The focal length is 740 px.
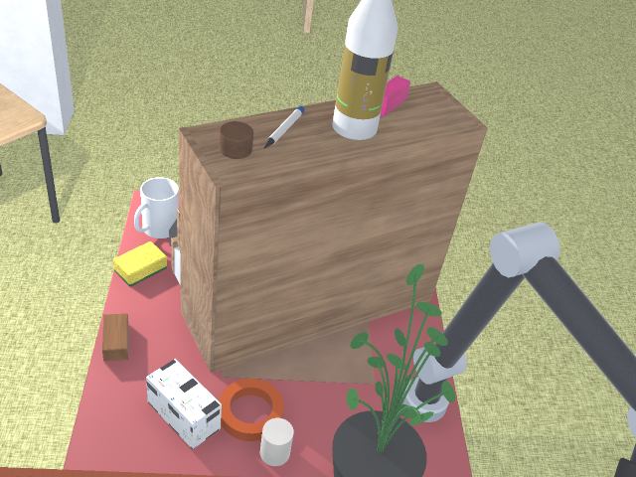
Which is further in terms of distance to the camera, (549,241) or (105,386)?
(105,386)

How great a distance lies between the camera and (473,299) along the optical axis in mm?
1113

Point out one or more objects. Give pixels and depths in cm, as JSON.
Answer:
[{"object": "marker", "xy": [284, 126], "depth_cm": 119.2}, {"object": "block", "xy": [115, 337], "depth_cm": 136.5}, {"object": "cylinder", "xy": [236, 139], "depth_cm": 111.1}]

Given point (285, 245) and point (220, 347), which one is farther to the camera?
point (220, 347)

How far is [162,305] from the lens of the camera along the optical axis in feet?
4.852

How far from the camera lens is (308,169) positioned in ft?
3.732

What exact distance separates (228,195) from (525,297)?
196.2 centimetres

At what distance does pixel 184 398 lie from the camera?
1.234 meters

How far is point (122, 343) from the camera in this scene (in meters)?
1.357

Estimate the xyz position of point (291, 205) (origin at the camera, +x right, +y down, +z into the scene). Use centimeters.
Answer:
(-4.2, -5.3, 117.3)

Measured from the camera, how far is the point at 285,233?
1.210 meters

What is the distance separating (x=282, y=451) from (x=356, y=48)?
0.659 metres

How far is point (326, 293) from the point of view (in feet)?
4.519

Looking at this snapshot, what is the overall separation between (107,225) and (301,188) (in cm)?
183.8

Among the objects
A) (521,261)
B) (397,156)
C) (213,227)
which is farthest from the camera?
(397,156)

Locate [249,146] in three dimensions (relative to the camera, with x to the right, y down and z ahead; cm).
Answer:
(-10.5, -14.1, 113.2)

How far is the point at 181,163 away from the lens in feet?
3.971

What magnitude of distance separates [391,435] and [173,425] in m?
0.390
